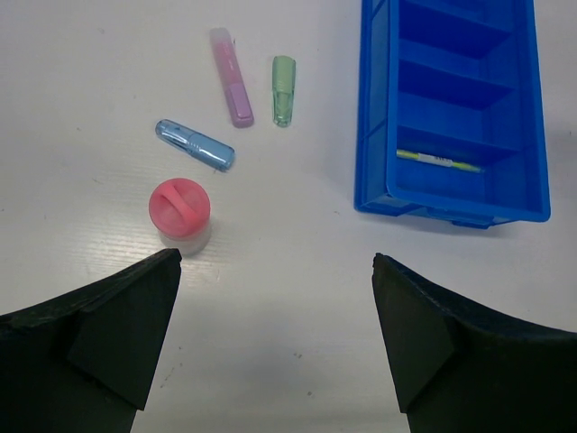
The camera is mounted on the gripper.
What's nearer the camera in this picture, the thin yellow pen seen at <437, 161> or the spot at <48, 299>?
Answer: The spot at <48, 299>
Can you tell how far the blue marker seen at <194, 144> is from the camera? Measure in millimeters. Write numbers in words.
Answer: Three hundred sixty-five millimetres
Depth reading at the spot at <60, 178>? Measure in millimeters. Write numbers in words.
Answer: Three hundred thirty-nine millimetres
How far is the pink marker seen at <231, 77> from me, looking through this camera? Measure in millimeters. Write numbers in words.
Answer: Three hundred ninety-two millimetres
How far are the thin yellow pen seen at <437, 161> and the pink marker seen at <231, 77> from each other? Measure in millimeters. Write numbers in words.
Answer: Two hundred sixty-nine millimetres
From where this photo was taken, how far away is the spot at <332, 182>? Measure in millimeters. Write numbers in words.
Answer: Four hundred eleven millimetres
